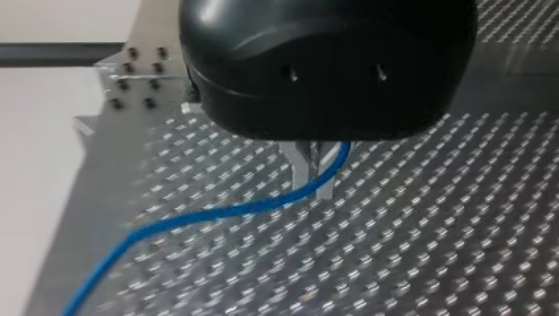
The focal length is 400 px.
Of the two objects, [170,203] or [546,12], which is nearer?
[170,203]

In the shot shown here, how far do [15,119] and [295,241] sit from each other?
31.9cm

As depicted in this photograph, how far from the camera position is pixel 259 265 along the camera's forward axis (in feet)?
0.879

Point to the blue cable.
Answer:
(216, 212)

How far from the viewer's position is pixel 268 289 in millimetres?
256

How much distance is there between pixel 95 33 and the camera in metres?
0.536

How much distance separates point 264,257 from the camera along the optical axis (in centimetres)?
27.2

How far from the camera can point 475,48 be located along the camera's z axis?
47.5 cm

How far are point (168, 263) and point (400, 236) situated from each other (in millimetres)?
162

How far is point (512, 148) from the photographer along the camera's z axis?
359 mm

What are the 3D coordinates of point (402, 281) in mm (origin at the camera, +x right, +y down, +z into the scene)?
(78, 73, 265)

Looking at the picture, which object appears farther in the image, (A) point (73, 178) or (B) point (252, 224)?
(A) point (73, 178)

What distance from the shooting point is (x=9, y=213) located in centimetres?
31.6

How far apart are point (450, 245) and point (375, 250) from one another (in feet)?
0.179

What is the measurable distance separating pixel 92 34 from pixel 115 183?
1.054ft

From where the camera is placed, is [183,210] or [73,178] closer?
[183,210]

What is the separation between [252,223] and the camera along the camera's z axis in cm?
29.1

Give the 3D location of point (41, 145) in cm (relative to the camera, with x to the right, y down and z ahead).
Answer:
(-22.4, -2.3, 37.2)
